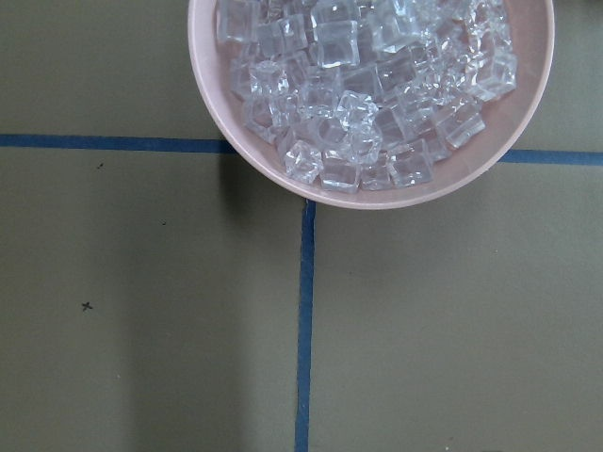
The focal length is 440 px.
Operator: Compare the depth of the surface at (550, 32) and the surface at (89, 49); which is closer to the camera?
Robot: surface at (550, 32)
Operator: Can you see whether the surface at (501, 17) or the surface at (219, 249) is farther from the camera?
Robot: surface at (219, 249)
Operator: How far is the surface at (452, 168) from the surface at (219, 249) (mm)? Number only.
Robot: 179
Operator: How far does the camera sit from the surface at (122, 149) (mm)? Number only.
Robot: 334
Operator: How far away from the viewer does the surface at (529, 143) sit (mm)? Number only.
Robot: 338
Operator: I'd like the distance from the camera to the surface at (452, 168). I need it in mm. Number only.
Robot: 269
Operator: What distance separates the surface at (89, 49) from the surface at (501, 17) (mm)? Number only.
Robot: 294
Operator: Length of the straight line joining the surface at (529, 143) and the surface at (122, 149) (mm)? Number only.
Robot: 314
